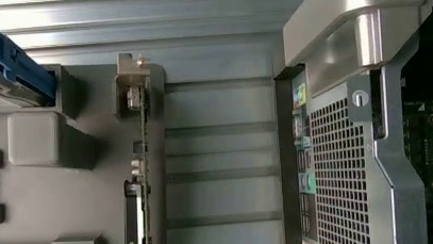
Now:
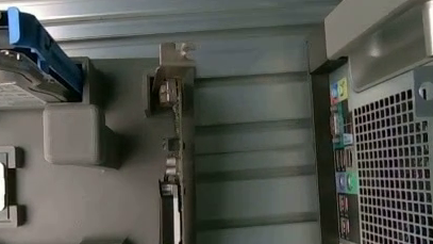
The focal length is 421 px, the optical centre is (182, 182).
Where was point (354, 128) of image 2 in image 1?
[311, 131]
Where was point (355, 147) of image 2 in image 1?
[312, 149]
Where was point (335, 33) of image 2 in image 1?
[291, 42]
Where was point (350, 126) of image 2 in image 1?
[308, 129]
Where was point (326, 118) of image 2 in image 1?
[288, 122]
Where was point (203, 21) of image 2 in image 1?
[173, 29]
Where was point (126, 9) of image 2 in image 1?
[100, 17]
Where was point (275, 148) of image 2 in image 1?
[241, 150]
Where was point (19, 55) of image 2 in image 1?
out of view
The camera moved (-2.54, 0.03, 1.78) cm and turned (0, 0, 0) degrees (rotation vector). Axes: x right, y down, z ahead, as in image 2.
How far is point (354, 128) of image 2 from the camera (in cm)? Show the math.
Same point in image 1: (311, 131)
Lens distortion: small
Without the rotation = (311, 131) rotated by (0, 0, 0) degrees = (311, 131)
Shift in x = 311 - 354 = -43 px
Pixels from centre = 311 - 182 = 129 px
Depth = (focal length × move right - pixels from centre × move ahead) / shift = (421 × (-2.54) - 129 × 1.78) / (-43) = (-1069.34 - 229.62) / (-43) = -1298.96 / (-43) = 30.2 cm
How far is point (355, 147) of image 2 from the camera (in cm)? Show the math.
Same point in image 1: (312, 149)
Lens distortion: small
Without the rotation = (312, 149) rotated by (0, 0, 0) degrees = (312, 149)
Shift in x = 312 - 355 = -43 px
Pixels from centre = 312 - 182 = 130 px
Depth = (focal length × move right - pixels from centre × move ahead) / shift = (421 × (-2.54) - 130 × 1.78) / (-43) = (-1069.34 - 231.4) / (-43) = -1300.74 / (-43) = 30.2 cm
